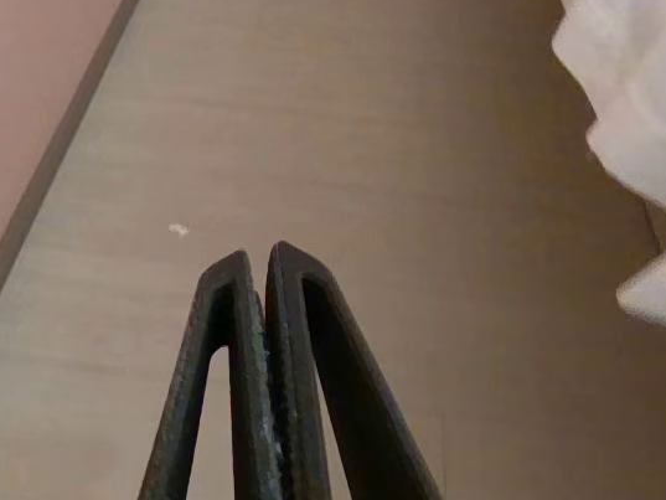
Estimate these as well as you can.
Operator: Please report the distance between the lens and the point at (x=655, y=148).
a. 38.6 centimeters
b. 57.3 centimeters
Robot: b. 57.3 centimeters
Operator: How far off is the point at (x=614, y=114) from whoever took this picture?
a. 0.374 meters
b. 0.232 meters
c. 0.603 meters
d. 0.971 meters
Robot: c. 0.603 meters
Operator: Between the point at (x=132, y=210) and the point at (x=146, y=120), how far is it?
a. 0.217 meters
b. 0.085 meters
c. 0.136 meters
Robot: a. 0.217 meters
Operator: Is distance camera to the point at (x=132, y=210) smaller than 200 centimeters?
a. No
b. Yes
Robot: b. Yes
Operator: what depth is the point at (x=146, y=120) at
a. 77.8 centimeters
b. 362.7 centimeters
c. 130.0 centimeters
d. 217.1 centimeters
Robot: c. 130.0 centimeters
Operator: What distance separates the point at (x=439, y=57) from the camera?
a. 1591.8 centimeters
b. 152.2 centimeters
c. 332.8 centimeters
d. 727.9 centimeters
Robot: b. 152.2 centimeters
